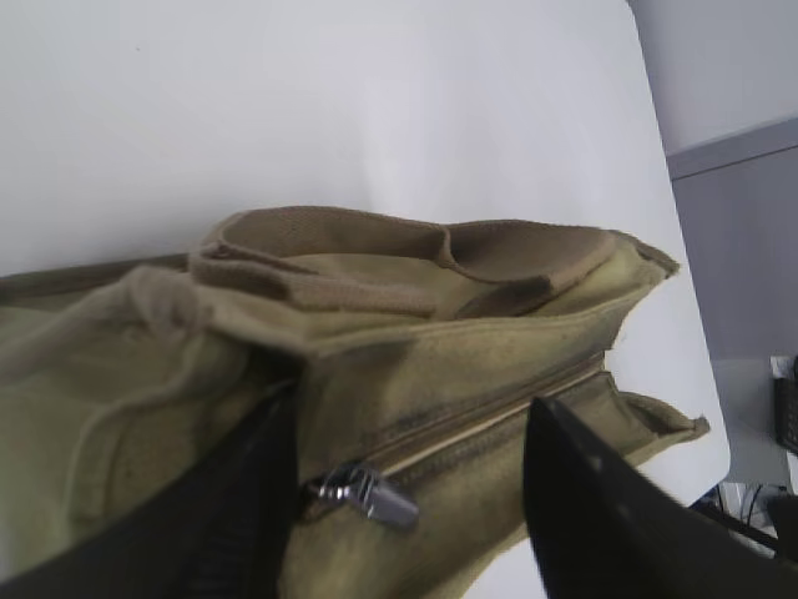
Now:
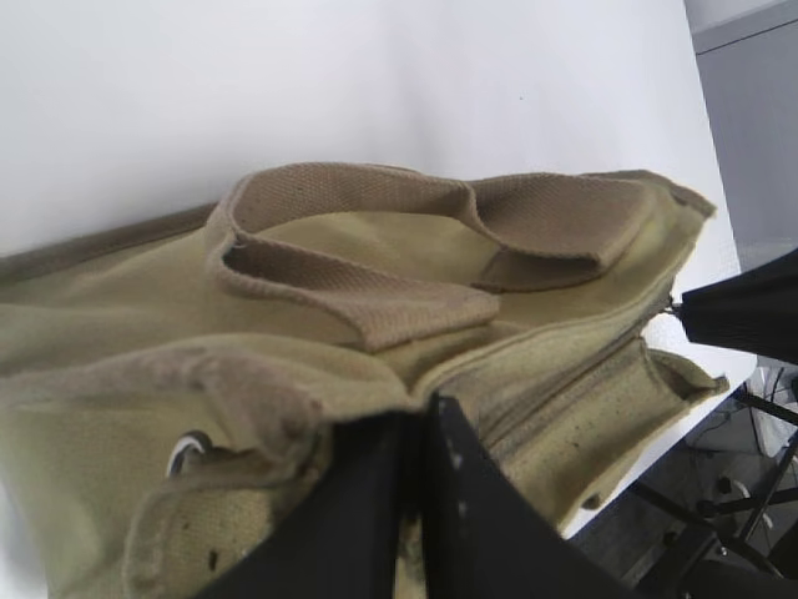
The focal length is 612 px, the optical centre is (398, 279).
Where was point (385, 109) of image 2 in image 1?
[387, 186]
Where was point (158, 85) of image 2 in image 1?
[193, 142]
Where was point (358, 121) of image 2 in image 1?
[362, 194]
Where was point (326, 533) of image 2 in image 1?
on the gripper
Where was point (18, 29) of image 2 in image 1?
[80, 81]
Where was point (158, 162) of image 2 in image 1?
[184, 207]
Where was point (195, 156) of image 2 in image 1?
[216, 206]
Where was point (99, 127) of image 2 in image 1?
[137, 171]
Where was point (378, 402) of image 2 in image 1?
moved
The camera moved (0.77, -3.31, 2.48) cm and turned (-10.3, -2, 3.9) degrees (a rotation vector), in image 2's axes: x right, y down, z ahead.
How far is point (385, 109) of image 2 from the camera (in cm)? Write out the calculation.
Same point in image 1: (387, 186)
Lens distortion: small
With the camera's turn undone = (387, 186) rotated by (10.3, 2, -3.9) degrees = (398, 69)
Disparity in y = 69 − 109 = -40 px
Pixels from centre = 69 − 279 = -210 px
Depth = (focal length × move down − pixels from centre × move ahead) / disparity = (612 × (-3.31) − (-210) × 2.48) / (-40) = (-2025.72 − (-520.8)) / (-40) = -1504.92 / (-40) = 37.6 cm
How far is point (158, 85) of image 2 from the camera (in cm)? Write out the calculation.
Same point in image 1: (193, 142)
Lens distortion: small
With the camera's turn undone = (193, 142) rotated by (10.3, 2, -3.9) degrees = (193, 37)
Disparity in y = 37 − 85 = -48 px
Pixels from centre = 37 − 279 = -242 px
Depth = (focal length × move down − pixels from centre × move ahead) / disparity = (612 × (-3.31) − (-242) × 2.48) / (-48) = (-2025.72 − (-600.16)) / (-48) = -1425.56 / (-48) = 29.7 cm
